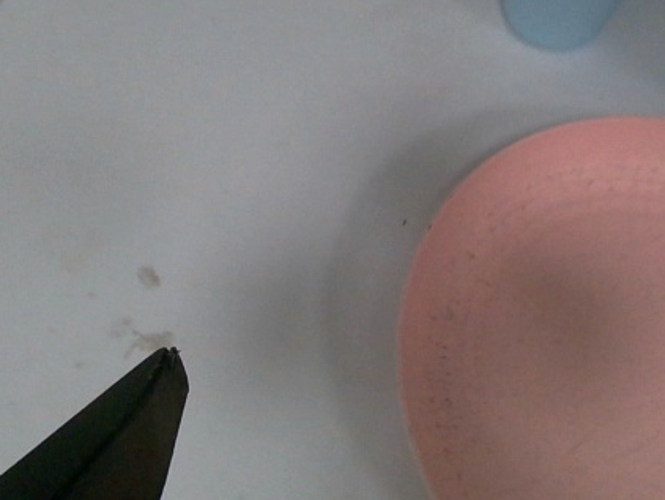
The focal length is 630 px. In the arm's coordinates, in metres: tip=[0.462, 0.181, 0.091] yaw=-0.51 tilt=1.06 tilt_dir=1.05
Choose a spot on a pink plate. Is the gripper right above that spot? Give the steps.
Pink plate: at (613, 248)
Spot straight below the gripper: (374, 494)
Offset right in the picture: about 0.113 m
Offset up in the picture: about 0.110 m
Picture right, in the arm's axes = (cos(yaw), sin(yaw)) = (cos(-0.51), sin(-0.51)) = (0.873, -0.488)
Picture up, in the arm's axes = (-sin(yaw), cos(yaw)) = (0.488, 0.873)
Move = offset right * picture right + offset up * picture up = 0.113 * (0.873, -0.488) + 0.110 * (0.488, 0.873) = (0.152, 0.041) m
Goal = tip + move = (0.462, 0.181) + (0.152, 0.041) = (0.614, 0.222) m
Distance to move = sqrt(0.152^2 + 0.041^2) = 0.157 m
Lined up (within 0.02 m)? 0.157 >= 0.02, so no
